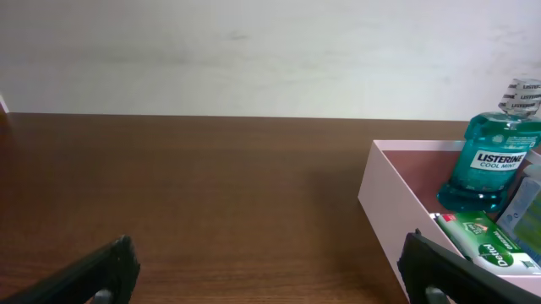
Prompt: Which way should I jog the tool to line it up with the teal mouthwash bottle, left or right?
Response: Right.

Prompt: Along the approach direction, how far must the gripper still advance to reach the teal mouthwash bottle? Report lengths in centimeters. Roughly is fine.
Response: Around 21 cm.

